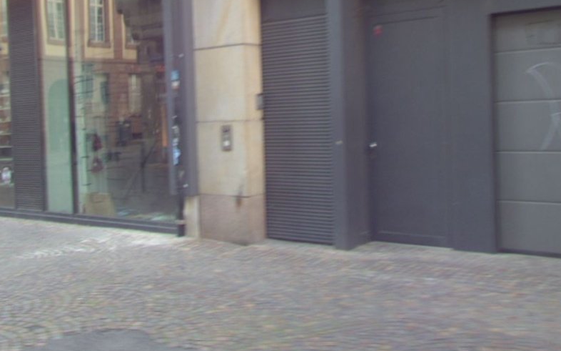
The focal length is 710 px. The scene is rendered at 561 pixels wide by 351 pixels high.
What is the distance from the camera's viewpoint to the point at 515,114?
23.3 ft

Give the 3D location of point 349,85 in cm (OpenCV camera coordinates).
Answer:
(72, -92, 753)

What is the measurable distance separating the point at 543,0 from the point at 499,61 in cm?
69

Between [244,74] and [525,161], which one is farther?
[244,74]

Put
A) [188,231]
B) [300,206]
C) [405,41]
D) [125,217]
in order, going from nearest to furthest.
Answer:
[405,41] → [300,206] → [188,231] → [125,217]

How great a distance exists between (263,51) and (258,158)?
1203 millimetres

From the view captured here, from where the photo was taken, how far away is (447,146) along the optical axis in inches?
292

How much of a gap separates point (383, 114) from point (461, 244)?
60.3 inches

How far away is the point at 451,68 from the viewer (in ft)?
24.0

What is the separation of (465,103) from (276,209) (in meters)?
2.41

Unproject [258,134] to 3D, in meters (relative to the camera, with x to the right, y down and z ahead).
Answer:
(-0.26, -0.46, 8.19)

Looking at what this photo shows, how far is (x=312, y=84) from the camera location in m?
7.84

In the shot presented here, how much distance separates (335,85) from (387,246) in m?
1.75

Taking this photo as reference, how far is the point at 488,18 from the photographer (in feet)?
23.0

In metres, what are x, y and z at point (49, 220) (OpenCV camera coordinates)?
(-3.42, 0.65, 10.34)

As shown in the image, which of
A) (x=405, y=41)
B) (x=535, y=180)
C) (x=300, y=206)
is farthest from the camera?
(x=300, y=206)

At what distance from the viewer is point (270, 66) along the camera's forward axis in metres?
8.11

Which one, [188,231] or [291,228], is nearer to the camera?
[291,228]

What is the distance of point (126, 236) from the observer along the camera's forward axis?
8.92m

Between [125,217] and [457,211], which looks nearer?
[457,211]

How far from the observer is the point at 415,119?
7588 mm

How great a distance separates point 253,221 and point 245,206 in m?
0.19

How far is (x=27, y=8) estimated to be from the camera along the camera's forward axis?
1025cm
